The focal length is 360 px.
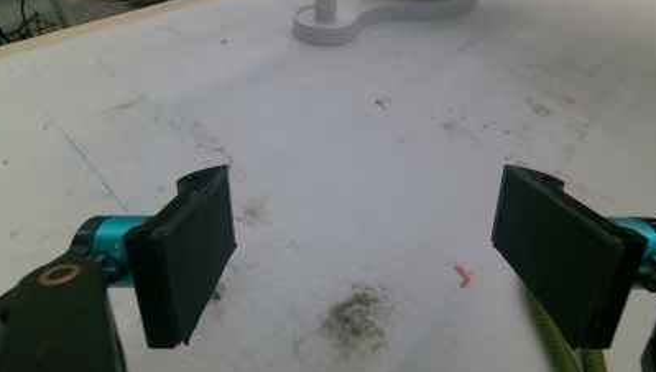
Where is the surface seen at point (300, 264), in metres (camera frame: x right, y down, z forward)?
(-0.013, 0.036, 0.167)

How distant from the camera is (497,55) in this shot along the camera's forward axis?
1.017 feet

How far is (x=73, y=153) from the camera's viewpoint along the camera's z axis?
0.212 metres

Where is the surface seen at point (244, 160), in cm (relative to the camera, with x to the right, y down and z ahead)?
(-4.9, -1.5, 21.2)

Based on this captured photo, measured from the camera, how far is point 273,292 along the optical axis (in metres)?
0.157

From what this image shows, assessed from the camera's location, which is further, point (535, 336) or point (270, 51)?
point (270, 51)

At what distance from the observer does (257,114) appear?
0.795 feet

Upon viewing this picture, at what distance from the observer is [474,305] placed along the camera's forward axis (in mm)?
155

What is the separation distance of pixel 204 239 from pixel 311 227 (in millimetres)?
97

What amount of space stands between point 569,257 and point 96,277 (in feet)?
0.312

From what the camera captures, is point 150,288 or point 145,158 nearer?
point 150,288

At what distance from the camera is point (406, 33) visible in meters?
0.333

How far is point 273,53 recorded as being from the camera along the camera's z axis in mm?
300

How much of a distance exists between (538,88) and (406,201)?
17.0 centimetres

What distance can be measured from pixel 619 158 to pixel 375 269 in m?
0.181

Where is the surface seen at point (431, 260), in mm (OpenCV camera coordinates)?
(49, 36, 169)

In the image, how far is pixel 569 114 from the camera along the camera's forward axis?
25.3 cm

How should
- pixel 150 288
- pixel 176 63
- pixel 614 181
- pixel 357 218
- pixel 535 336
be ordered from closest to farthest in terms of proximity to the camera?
pixel 150 288 < pixel 535 336 < pixel 357 218 < pixel 614 181 < pixel 176 63

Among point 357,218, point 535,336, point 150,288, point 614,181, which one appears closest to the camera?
point 150,288

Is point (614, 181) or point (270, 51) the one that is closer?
point (614, 181)

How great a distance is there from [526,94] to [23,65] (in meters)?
0.389

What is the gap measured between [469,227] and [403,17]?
9.98 inches

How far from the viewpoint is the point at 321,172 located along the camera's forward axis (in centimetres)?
20.7
